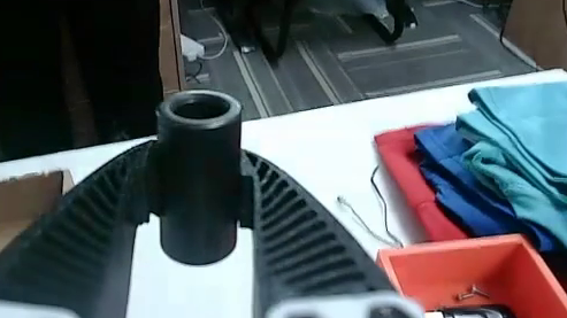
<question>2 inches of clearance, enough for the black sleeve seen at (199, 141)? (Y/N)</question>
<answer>Y</answer>
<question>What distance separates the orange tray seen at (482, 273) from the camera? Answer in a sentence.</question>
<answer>I'd estimate 14.1 inches.</answer>
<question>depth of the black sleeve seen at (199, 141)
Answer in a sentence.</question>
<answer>I'd say 5.0 inches.</answer>
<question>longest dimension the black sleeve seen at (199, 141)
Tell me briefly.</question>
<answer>About 1.9 inches.</answer>
